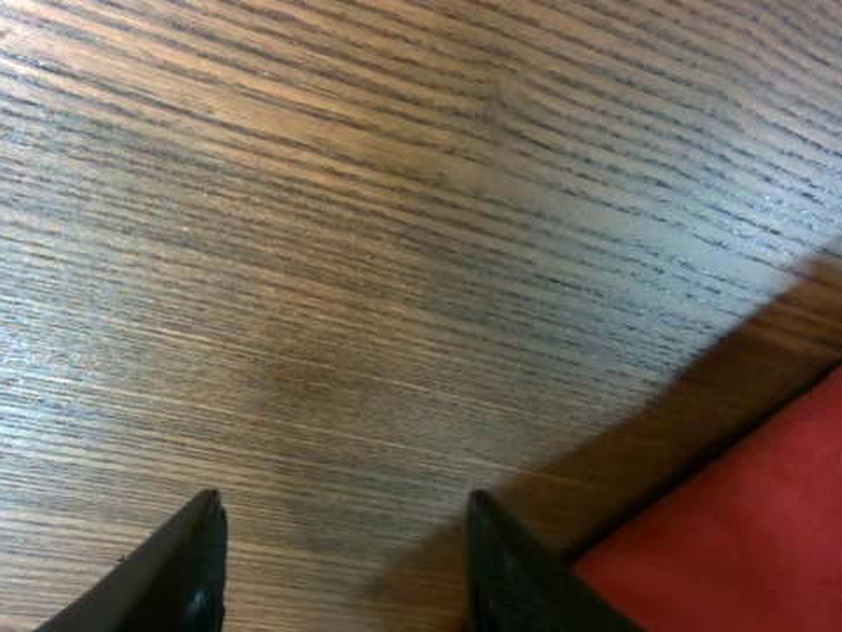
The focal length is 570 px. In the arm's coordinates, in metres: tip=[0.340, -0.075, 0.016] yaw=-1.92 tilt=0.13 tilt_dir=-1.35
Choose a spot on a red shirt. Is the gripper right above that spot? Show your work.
Red shirt: at (788, 509)
Going straight down, the gripper lands at: (332, 427)
Gap right in the image ≈ 0.095 m
Gap up in the image ≈ -0.014 m
Image right, in the arm's axes = (cos(yaw), sin(yaw)) = (cos(-1.92), sin(-1.92)) = (-0.342, -0.940)
Image up, in the arm's axes = (-sin(yaw), cos(yaw)) = (0.940, -0.342)
Move = gap right × image right + gap up × image up = 0.095 × (-0.342, -0.940) + (-0.014) × (0.940, -0.342) = (-0.046, -0.085) m
Target = tip + move = (0.340, -0.075) + (-0.046, -0.085) = (0.294, -0.160) m
Distance to move = √((-0.046)² + (-0.085)²) = 0.097 m
Lined up (within 0.02 m)? 0.097 ≥ 0.02, so no
